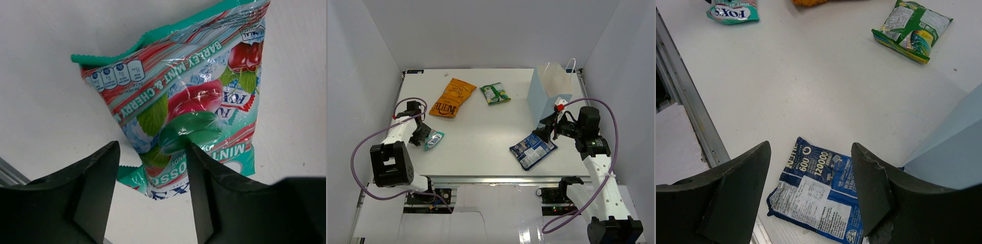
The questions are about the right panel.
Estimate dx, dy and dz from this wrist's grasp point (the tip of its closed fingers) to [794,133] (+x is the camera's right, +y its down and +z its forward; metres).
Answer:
(-0.042, 0.000, 0.245)

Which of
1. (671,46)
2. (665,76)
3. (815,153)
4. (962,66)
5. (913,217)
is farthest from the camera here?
(671,46)

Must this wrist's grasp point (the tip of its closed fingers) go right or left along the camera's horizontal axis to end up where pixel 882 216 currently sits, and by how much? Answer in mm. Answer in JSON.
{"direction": "right", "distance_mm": 32}

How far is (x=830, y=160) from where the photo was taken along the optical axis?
335mm

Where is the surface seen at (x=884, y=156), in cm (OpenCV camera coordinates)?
(11.8, 5.7, 36.0)

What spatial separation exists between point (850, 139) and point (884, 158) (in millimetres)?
70

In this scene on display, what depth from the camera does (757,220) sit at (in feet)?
1.124

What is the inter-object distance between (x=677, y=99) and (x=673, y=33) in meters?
0.219

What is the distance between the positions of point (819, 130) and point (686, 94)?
13.14 inches

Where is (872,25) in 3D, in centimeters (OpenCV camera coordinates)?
(12.7, -23.9, 47.6)

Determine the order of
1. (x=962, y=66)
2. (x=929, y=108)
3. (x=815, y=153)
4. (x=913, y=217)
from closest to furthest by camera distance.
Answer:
(x=913, y=217) → (x=815, y=153) → (x=929, y=108) → (x=962, y=66)

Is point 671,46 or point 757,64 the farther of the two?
point 671,46

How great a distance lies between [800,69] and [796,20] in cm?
15.8

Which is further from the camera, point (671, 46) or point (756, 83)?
point (671, 46)

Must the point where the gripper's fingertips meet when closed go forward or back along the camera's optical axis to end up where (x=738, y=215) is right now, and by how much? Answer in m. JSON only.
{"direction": "back", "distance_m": 0.057}

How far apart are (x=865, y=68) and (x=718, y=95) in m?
0.333

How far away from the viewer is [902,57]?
1.422 feet

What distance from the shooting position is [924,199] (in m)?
0.049

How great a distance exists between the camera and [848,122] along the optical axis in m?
0.391

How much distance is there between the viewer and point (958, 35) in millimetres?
439

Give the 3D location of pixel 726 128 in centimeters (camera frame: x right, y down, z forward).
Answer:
(-19.3, 0.8, 41.4)

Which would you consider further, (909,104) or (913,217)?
(909,104)

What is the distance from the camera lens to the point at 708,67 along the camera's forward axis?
19.02 inches

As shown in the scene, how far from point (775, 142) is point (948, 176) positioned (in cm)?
28.7

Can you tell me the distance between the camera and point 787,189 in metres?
0.327

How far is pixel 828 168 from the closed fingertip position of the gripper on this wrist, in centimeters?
19.2

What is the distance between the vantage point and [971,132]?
171 millimetres
